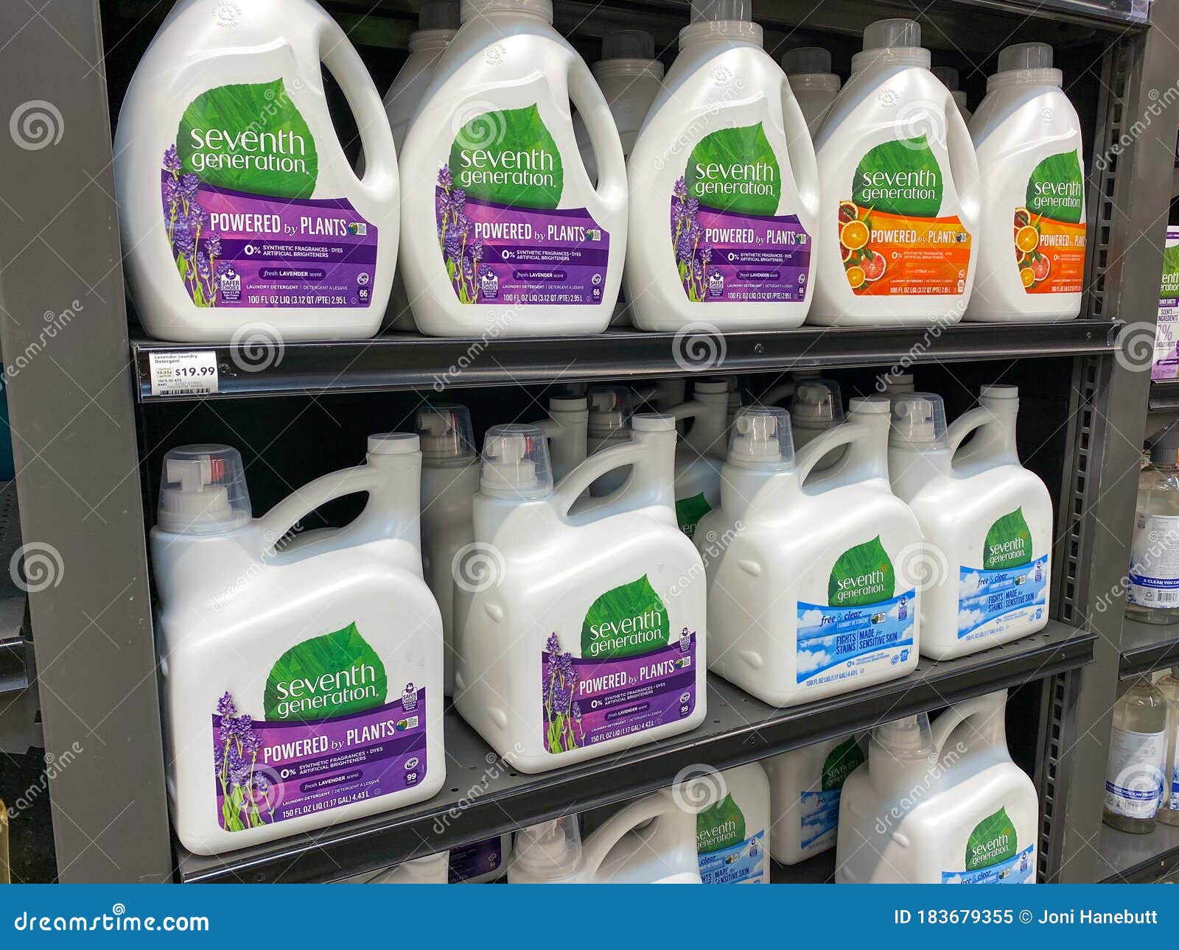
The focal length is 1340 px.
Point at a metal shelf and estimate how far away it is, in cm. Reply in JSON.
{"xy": [605, 355], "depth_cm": 103.3}
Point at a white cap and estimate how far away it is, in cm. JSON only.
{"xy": [203, 490], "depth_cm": 97.8}
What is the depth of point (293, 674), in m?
0.970
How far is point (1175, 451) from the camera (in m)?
1.510
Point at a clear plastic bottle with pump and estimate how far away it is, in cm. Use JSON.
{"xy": [1135, 759], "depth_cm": 151.5}
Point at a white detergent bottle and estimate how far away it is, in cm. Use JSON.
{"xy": [292, 649], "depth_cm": 96.8}
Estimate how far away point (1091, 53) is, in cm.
133.6
